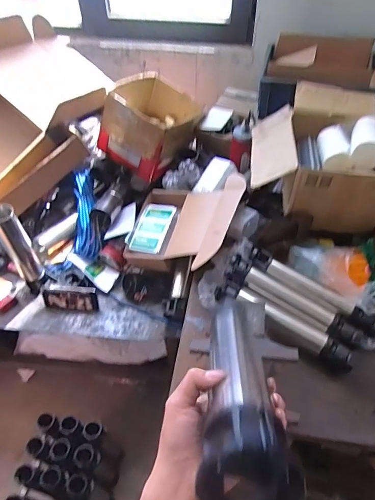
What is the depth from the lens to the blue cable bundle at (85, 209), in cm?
116.2
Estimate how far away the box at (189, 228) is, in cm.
106.2
